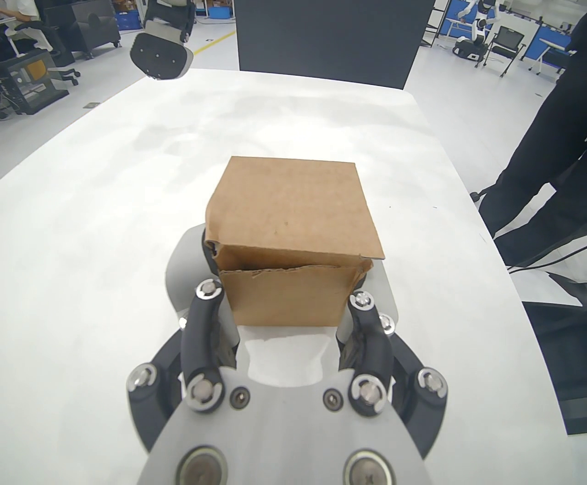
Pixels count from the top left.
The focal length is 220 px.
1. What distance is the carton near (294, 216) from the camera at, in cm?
10.7 cm
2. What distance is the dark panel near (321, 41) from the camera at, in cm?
83.4 cm
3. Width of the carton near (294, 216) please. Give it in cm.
7.7 cm
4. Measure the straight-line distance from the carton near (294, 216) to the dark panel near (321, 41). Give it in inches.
42.9 in
